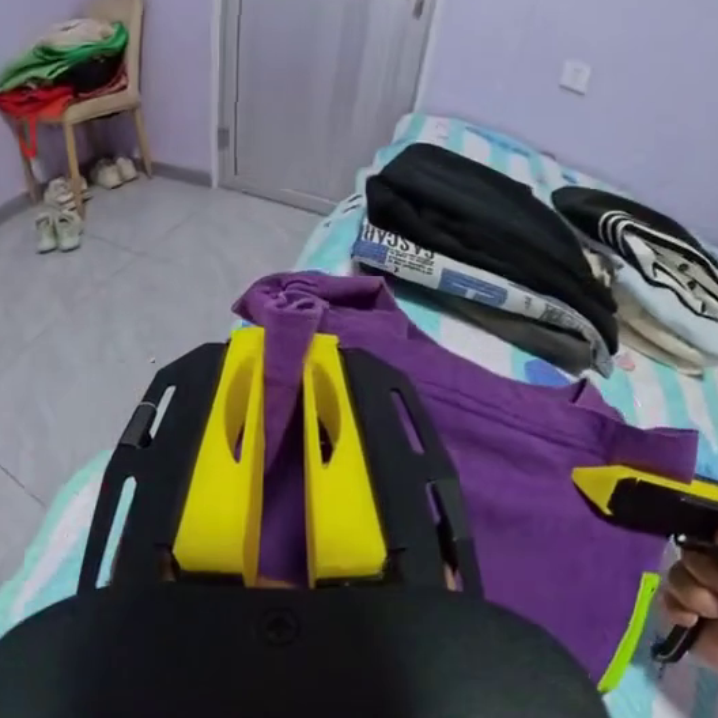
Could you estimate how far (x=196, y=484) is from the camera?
72mm

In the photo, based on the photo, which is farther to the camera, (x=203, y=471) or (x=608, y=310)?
(x=608, y=310)

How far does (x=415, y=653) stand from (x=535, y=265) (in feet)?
1.229

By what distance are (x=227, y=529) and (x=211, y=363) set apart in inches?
1.92

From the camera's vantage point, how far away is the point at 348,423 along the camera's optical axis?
3.62 inches

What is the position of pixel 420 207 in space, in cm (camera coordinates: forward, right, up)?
(36.9, 6.6, 15.0)

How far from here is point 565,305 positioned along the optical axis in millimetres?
360

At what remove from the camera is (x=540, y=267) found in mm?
358

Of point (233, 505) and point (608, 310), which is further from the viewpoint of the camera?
point (608, 310)

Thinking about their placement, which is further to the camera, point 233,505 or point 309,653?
point 233,505

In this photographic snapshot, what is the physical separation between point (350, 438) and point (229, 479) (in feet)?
0.095

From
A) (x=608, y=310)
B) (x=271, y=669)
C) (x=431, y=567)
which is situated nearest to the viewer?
(x=271, y=669)

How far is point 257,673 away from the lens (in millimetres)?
42

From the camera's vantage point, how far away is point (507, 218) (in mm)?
382

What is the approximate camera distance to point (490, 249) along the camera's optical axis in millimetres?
353

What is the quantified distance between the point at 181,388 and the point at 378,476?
0.053 m

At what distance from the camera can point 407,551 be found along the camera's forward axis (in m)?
0.068

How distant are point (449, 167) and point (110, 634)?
1.751 ft

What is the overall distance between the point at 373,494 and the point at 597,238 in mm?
544

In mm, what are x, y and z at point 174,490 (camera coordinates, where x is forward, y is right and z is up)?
(70, -36, -27)

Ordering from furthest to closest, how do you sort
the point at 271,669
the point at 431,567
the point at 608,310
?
the point at 608,310 → the point at 431,567 → the point at 271,669

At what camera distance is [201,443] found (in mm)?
80

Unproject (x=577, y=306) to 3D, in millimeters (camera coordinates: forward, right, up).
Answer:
(367, 227, 50)
